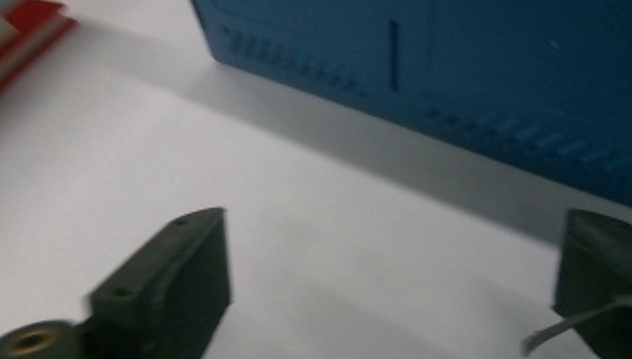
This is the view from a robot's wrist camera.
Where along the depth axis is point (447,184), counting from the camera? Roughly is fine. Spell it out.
Fourteen centimetres.
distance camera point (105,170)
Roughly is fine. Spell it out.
Sixteen centimetres.
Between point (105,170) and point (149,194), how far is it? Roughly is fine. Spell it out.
Two centimetres.
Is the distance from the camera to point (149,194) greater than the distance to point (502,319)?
Yes.
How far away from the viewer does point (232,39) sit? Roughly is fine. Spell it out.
Seventeen centimetres.
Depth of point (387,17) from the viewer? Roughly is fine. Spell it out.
Twelve centimetres.
